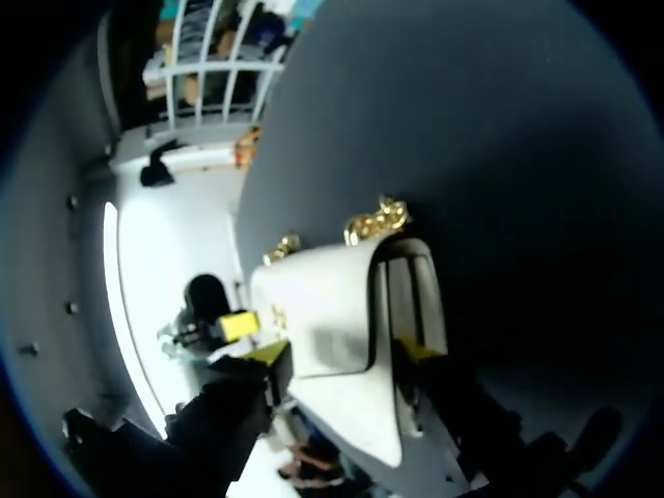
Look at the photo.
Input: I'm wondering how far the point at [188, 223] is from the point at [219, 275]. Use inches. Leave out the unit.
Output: 30.7
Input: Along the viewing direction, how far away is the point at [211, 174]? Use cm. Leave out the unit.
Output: 246.8
